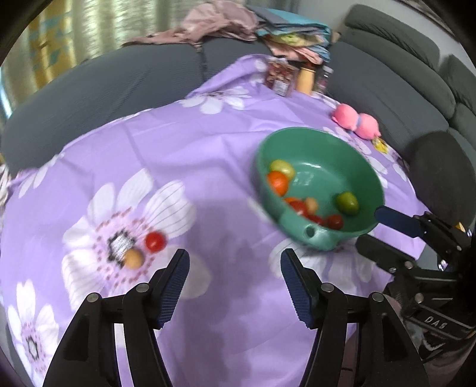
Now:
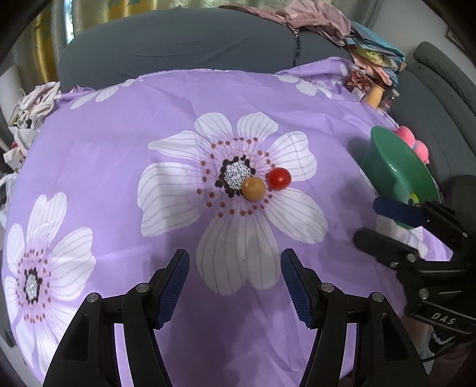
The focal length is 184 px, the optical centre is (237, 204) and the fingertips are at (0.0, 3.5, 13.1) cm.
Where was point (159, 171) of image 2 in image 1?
[70, 260]
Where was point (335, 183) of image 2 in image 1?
[218, 226]
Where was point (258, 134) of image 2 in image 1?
[133, 201]
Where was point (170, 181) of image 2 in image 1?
[78, 267]
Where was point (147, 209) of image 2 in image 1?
[70, 290]
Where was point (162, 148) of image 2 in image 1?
[69, 239]
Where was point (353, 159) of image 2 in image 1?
[239, 188]
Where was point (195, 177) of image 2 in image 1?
[92, 259]
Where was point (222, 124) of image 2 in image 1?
[107, 199]
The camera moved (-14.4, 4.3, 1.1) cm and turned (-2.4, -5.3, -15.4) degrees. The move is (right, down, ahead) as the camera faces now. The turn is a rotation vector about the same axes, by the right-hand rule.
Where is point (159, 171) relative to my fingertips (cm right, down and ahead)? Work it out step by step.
Match in image 1: (70, 260)
Lens distortion: too large to triangulate
Depth ≈ 17.6 cm
Right of the camera ≈ -8.0 cm
Down from the camera ≈ -3.4 cm
Offset = (right, down, depth) - fingertips = (-8.0, -3.4, 17.6) - (0.0, 3.5, 13.1) = (-8.0, -6.9, 4.5) cm
Between the fingers? no
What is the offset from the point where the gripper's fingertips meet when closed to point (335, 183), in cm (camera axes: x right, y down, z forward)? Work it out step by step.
Match in image 1: (218, 226)
Lens distortion: too large to triangulate
Depth ≈ 22.6 cm
Right of the camera ≈ 13.6 cm
Down from the camera ≈ -2.8 cm
Offset = (right, down, depth) - fingertips = (13.6, -2.8, 22.6) - (0.0, 3.5, 13.1) = (13.6, -6.3, 9.5) cm
Between the fingers? no
